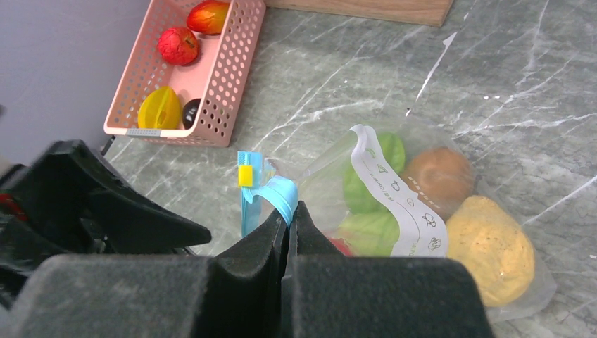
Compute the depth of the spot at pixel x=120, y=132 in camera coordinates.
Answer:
approximately 47.6 centimetres
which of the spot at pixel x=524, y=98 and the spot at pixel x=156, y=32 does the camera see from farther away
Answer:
the spot at pixel x=156, y=32
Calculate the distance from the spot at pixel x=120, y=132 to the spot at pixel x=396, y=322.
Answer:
approximately 54.2 centimetres
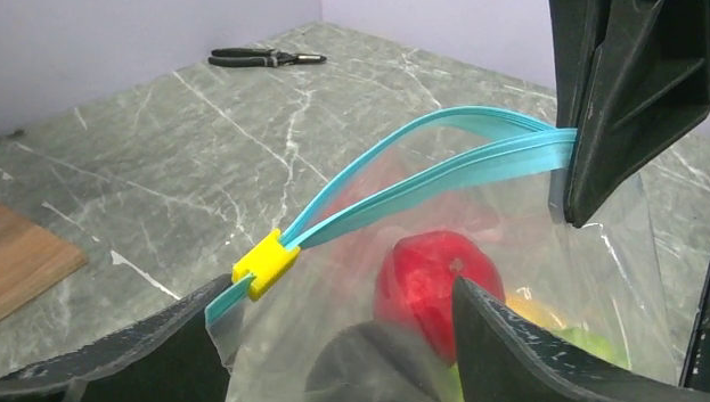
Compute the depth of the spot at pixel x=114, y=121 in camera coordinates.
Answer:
approximately 61.0 centimetres
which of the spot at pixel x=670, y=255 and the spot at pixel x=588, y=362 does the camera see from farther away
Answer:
the spot at pixel x=670, y=255
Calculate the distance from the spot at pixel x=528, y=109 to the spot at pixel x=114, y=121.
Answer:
approximately 53.3 centimetres
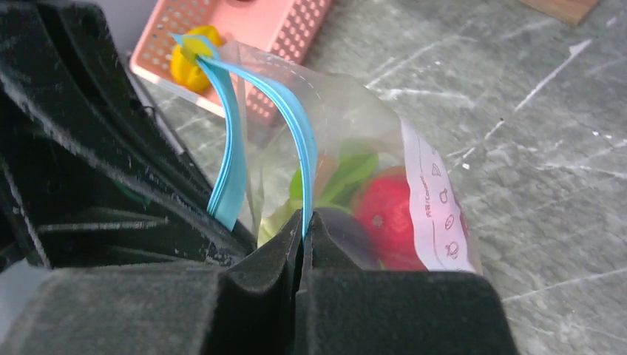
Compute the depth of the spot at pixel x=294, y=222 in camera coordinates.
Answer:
approximately 12.3 centimetres
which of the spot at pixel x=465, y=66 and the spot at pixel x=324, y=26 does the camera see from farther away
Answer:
the spot at pixel x=324, y=26
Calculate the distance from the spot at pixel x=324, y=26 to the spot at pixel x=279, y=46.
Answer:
approximately 9.7 centimetres
